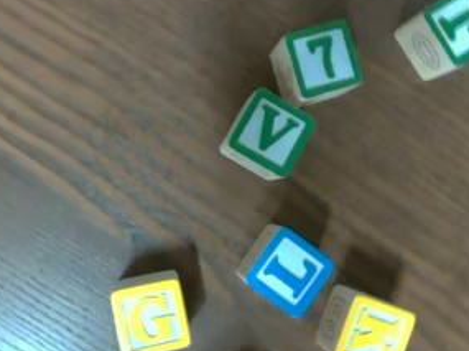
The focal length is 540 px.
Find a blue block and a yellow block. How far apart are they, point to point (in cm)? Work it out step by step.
Blue block: pixel (292, 272), depth ~ 23.4 cm
Yellow block: pixel (379, 323), depth ~ 23.7 cm
Gap across the image ~ 4.6 cm
Depth gap = 23.7 - 23.4 = 0.3 cm
Total distance = sqrt(gap across the image**2 + depth gap**2) = sqrt(4.6**2 + 0.3**2) = 4.6 cm
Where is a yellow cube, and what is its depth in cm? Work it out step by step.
Pixel: (148, 308)
Edges: (116, 321), (185, 308)
Span in the image = sqrt((185 - 116)**2 + (321 - 308)**2) = 70 px
Actual span ~ 3.0 cm
Distance from the camera = focal length * actual span / span in the image = 540 * 3.0 / 70 = 23.1 cm
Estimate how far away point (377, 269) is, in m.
0.268
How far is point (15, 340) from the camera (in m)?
0.256
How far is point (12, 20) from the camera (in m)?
0.257
